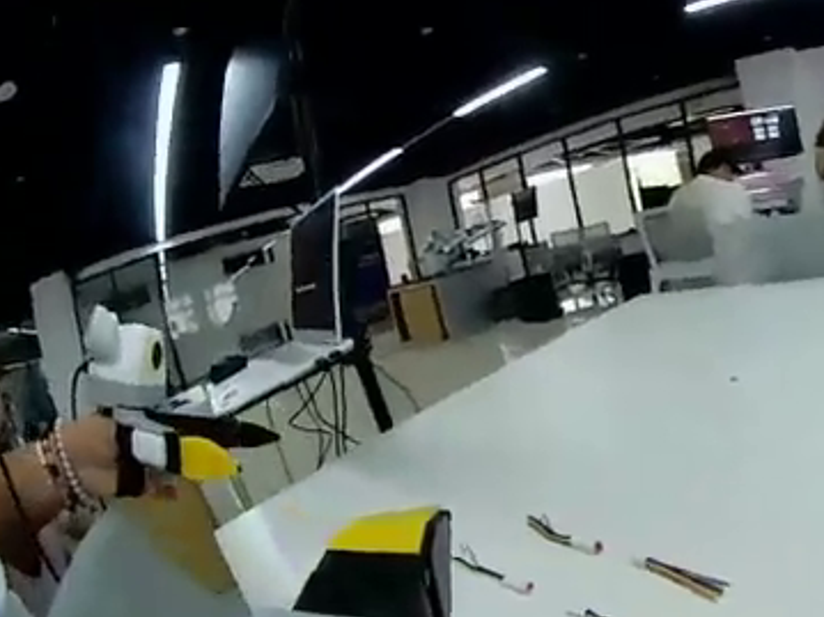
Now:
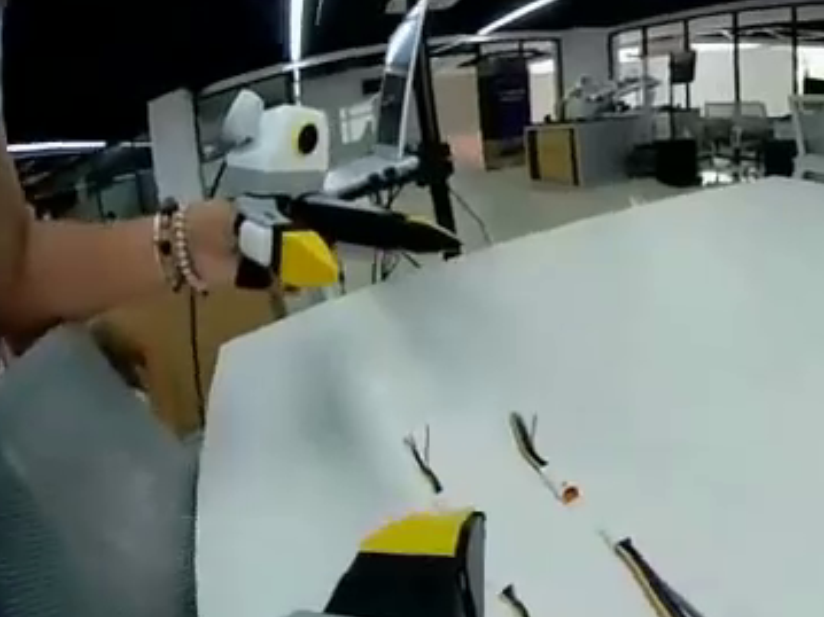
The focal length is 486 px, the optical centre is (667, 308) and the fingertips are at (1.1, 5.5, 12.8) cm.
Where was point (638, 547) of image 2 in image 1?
[657, 559]
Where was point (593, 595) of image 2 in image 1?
[640, 606]
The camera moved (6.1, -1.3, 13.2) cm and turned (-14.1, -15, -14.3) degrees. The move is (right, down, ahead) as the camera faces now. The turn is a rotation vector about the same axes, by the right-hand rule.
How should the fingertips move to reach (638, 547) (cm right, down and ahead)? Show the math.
In image 1: (657, 559)
Lens distortion: too large to triangulate
Estimated depth ≈ 21.7 cm
Right of the camera ≈ -1.4 cm
Down from the camera ≈ 11.8 cm
Offset = (right, down, depth) − fingertips = (-1.4, 11.8, 21.7) − (1.1, 5.5, 12.8) = (-2.5, 6.3, 8.9) cm
Between the fingers? no
